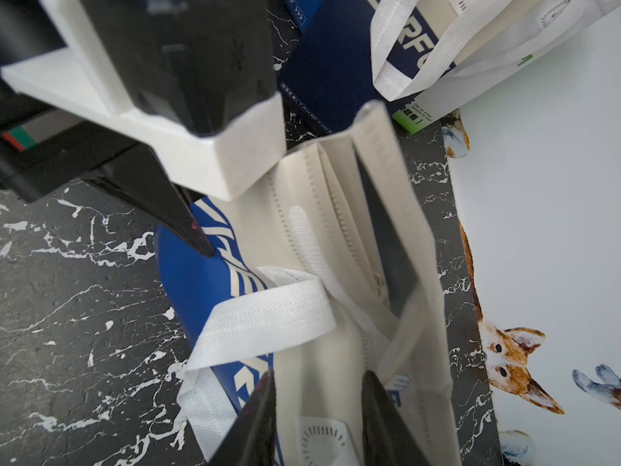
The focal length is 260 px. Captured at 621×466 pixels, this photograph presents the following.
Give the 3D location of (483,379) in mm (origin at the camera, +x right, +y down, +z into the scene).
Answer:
(346, 274, 502)

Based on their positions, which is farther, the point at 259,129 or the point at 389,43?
the point at 389,43

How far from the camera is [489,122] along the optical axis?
1.489ft

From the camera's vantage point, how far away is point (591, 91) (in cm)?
34.1

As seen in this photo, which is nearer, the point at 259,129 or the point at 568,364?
the point at 259,129

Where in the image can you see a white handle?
(265, 318)

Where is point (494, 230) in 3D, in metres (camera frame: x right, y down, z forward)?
(0.349, -0.004, 0.478)

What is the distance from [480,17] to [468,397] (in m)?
0.554

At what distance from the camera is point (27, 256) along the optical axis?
233 millimetres

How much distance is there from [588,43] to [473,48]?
29.2 centimetres

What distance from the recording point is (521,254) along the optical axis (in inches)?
17.52

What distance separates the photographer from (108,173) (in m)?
0.113

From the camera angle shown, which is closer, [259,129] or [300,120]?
[259,129]

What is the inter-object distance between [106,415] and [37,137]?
0.259 meters

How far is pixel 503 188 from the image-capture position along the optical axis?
452mm

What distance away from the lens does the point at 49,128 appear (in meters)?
0.105

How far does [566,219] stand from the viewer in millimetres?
386

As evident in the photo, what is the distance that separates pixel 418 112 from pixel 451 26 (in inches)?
8.88
